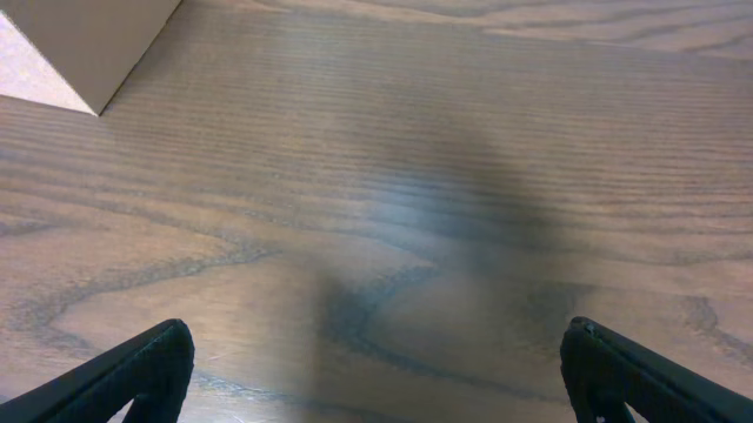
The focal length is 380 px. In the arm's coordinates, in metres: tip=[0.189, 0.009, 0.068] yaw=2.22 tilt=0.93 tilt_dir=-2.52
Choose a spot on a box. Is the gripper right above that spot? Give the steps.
Box: pixel (82, 47)
Where the gripper would land: (366, 378)
Error right in the image ≈ -0.155 m
Error up in the image ≈ 0.158 m
Image right, in the arm's axes = (cos(yaw), sin(yaw)) = (cos(2.22), sin(2.22)) = (-0.605, 0.797)
Image up, in the arm's axes = (-sin(yaw), cos(yaw)) = (-0.797, -0.605)
Move = error right × image right + error up × image up = -0.155 × (-0.605, 0.797) + 0.158 × (-0.797, -0.605) = (-0.032, -0.219) m
New position = tip + move = (0.189, 0.009) + (-0.032, -0.219) = (0.157, -0.210) m
Distance to move = √((-0.032)² + (-0.219)²) = 0.221 m
Lined up (within 0.02 m)? 0.221 ≥ 0.02, so no
